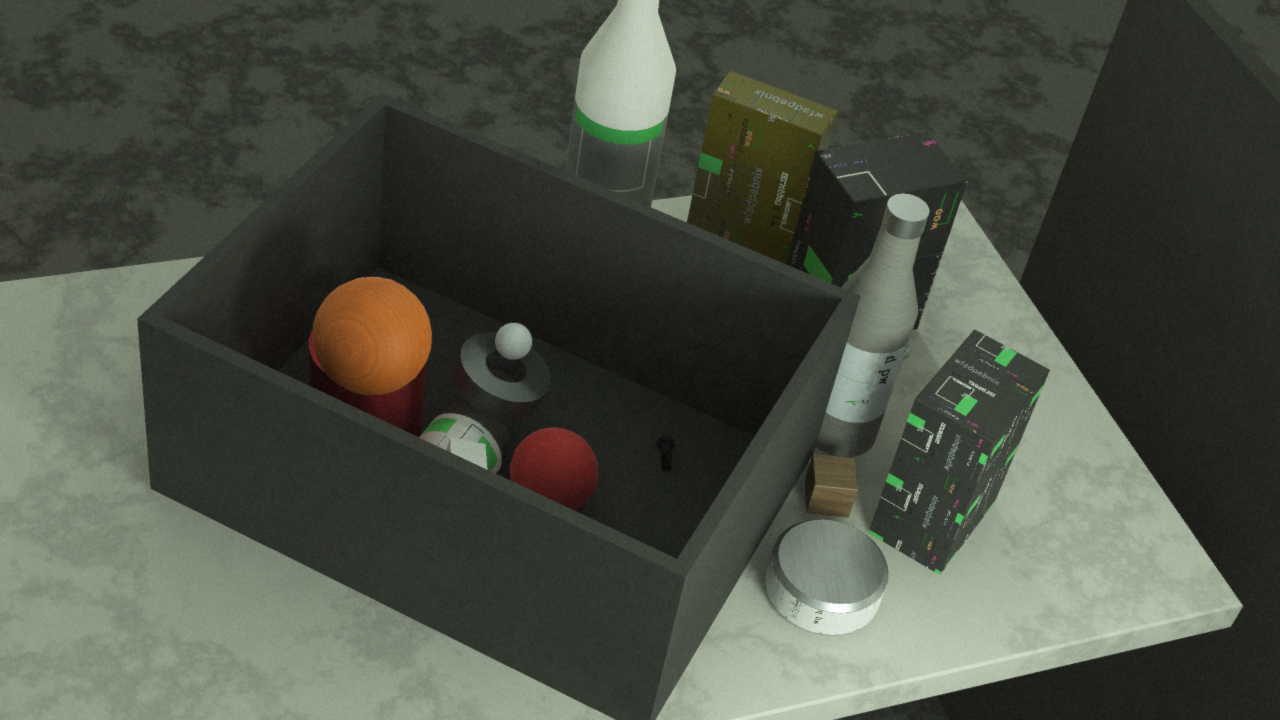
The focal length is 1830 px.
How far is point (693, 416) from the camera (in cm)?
143.3
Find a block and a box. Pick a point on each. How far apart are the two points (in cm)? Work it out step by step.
Block: at (830, 485), depth ≈ 136.0 cm
Box: at (957, 450), depth ≈ 127.6 cm
Difference in the image plane ≈ 8.5 cm
Depth difference = 136.0 − 127.6 = 8.4 cm
Straight-line distance = √(difference in the image plane² + depth difference²) = √(8.5² + 8.4²) = 12.0 cm
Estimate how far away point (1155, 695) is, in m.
1.780
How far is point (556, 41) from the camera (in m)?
3.075
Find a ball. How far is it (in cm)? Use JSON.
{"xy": [513, 341], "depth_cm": 133.1}
